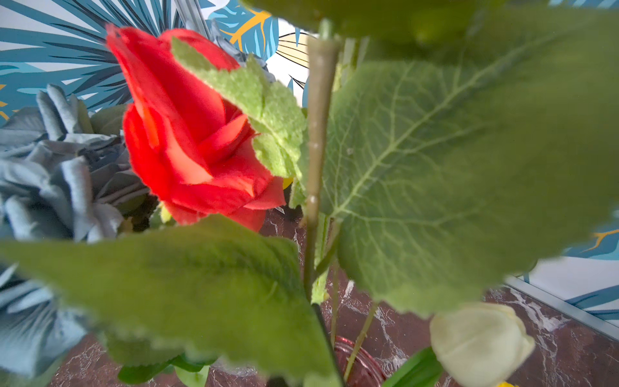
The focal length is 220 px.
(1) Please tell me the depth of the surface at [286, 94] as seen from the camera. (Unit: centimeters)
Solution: Depth: 7.4 centimeters.
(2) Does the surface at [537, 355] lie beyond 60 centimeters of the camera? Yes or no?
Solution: no
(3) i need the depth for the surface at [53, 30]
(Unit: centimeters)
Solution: Approximately 36.8 centimeters.
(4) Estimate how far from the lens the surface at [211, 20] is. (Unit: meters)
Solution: Somewhere near 0.498 meters.
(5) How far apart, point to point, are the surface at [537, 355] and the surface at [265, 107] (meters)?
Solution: I'd say 0.505 meters.
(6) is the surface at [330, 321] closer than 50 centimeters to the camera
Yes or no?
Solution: yes
